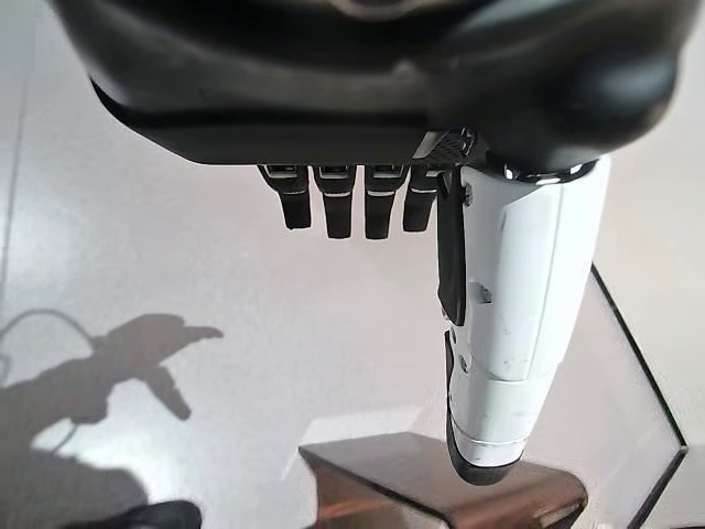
which is deeper the surface at 679,159 or the surface at 77,164
A: the surface at 679,159
B: the surface at 77,164
Answer:
A
which one closer to camera, the surface at 68,71 or the surface at 676,282?
A: the surface at 68,71
B: the surface at 676,282
Answer:
A
Say whether the surface at 192,342 sits closer to the lens than the surface at 358,369 does.
A: No
B: Yes
Answer:
B
So how far away from us is the surface at 139,205 in this picture?
A: 25 inches
B: 41 inches
Answer:
A
distance from the surface at 358,369 to the surface at 77,164?
A: 39 inches
B: 25 inches
Answer:
B
